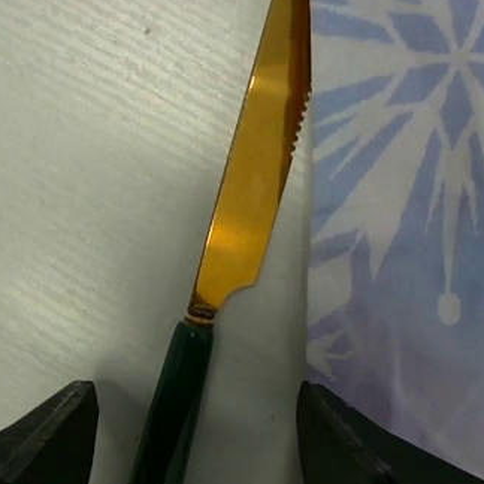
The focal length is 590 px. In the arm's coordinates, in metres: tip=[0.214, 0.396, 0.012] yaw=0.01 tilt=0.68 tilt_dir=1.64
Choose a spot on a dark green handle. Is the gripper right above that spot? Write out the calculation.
Dark green handle: pixel (165, 465)
Going straight down, the gripper lands at: (195, 394)
Error right in the picture ~ -0.008 m
Error up in the picture ~ -0.019 m
Picture right, in the arm's axes = (cos(yaw), sin(yaw)) = (cos(0.01), sin(0.01)) = (1.000, 0.010)
Picture up, in the arm's axes = (-sin(yaw), cos(yaw)) = (-0.010, 1.000)
Move = error right * picture right + error up * picture up = -0.008 * (1.000, 0.010) + (-0.019) * (-0.010, 1.000) = (-0.008, -0.019) m
Target = tip + move = (0.214, 0.396) + (-0.008, -0.019) = (0.206, 0.377) m
Distance to move = sqrt((-0.008)**2 + (-0.019)**2) = 0.021 m
Lined up (within 0.02 m)? 0.021 >= 0.02, so no
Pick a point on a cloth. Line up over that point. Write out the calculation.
Cloth: pixel (469, 182)
Going straight down, the gripper lands at: (195, 394)
Error right in the picture ~ 0.066 m
Error up in the picture ~ 0.051 m
Picture right, in the arm's axes = (cos(yaw), sin(yaw)) = (cos(0.01), sin(0.01)) = (1.000, 0.010)
Picture up, in the arm's axes = (-sin(yaw), cos(yaw)) = (-0.010, 1.000)
Move = error right * picture right + error up * picture up = 0.066 * (1.000, 0.010) + 0.051 * (-0.010, 1.000) = (0.065, 0.052) m
Target = tip + move = (0.214, 0.396) + (0.065, 0.052) = (0.279, 0.448) m
Distance to move = sqrt(0.065**2 + 0.052**2) = 0.083 m
Already lined up (within 0.02 m)? 0.083 >= 0.02, so no
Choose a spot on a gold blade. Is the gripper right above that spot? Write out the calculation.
Gold blade: pixel (251, 182)
Going straight down, the gripper lands at: (195, 394)
Error right in the picture ~ 0.015 m
Error up in the picture ~ 0.052 m
Picture right, in the arm's axes = (cos(yaw), sin(yaw)) = (cos(0.01), sin(0.01)) = (1.000, 0.010)
Picture up, in the arm's axes = (-sin(yaw), cos(yaw)) = (-0.010, 1.000)
Move = error right * picture right + error up * picture up = 0.015 * (1.000, 0.010) + 0.052 * (-0.010, 1.000) = (0.014, 0.052) m
Target = tip + move = (0.214, 0.396) + (0.014, 0.052) = (0.228, 0.448) m
Distance to move = sqrt(0.014**2 + 0.052**2) = 0.054 m
Lined up (within 0.02 m)? 0.054 >= 0.02, so no
